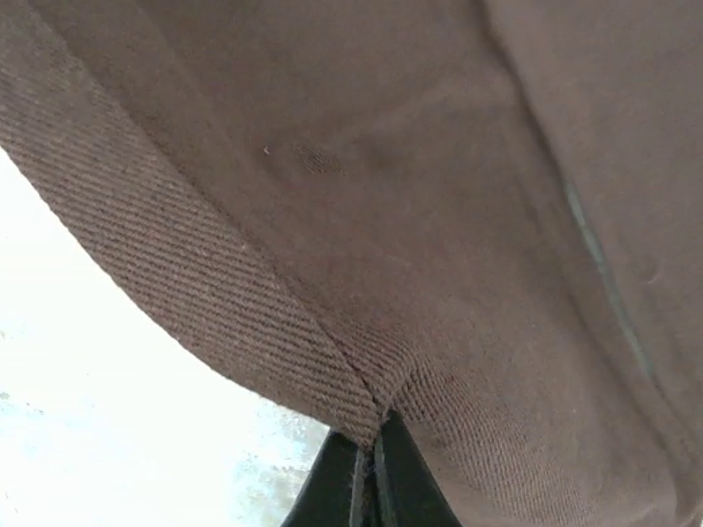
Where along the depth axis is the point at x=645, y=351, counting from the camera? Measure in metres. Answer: 0.252 metres
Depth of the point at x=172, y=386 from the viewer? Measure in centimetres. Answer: 23.8 centimetres
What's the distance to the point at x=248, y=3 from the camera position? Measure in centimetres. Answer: 22.0 centimetres
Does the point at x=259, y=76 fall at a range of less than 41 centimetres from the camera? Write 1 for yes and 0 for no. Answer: 1
